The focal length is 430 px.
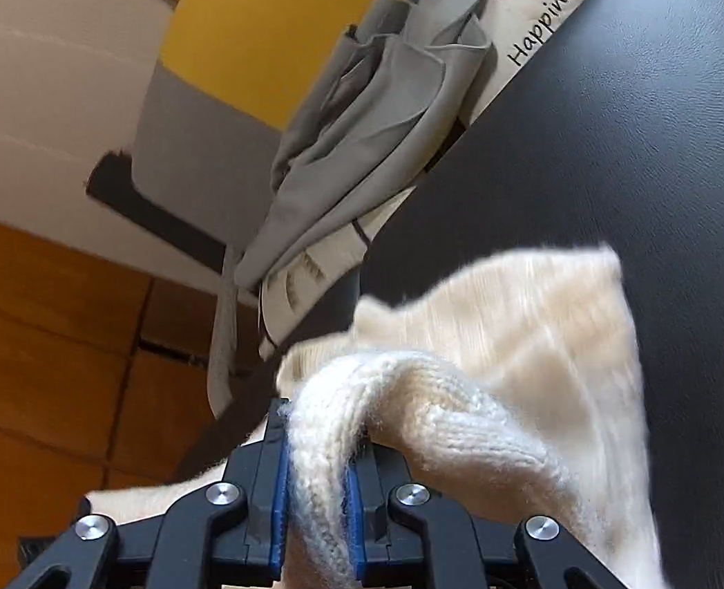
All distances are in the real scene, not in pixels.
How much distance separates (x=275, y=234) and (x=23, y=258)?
1.035 metres

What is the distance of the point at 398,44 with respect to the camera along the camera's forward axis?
598 millimetres

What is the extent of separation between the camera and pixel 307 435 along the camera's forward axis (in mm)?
95

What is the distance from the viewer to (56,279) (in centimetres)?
116.7

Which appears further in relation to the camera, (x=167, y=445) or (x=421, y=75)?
(x=167, y=445)

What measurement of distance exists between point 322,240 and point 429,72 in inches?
13.09

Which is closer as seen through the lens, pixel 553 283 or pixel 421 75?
pixel 553 283

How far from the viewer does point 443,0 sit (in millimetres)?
482

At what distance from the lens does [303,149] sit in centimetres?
75.2

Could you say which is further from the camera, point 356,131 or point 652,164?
point 356,131

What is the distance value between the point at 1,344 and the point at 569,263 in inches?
55.73

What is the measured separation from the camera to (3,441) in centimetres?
80.9

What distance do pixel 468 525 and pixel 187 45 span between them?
913 millimetres

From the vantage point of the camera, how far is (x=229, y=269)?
1033mm

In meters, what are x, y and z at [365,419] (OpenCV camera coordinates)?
(0.001, 0.031, 0.101)

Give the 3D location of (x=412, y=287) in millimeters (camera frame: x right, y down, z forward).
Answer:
(38, -5, 320)

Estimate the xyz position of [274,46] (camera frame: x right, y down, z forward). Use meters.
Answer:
(-0.153, -0.465, 0.686)

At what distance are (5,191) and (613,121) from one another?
62.14 inches

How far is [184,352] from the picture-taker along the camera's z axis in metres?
1.339

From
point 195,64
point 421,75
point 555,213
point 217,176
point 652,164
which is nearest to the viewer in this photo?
point 652,164

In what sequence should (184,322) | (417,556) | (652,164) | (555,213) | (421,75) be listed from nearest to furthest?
(417,556) < (652,164) < (555,213) < (421,75) < (184,322)

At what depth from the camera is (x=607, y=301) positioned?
0.528 feet

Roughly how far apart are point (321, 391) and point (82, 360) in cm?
132.1
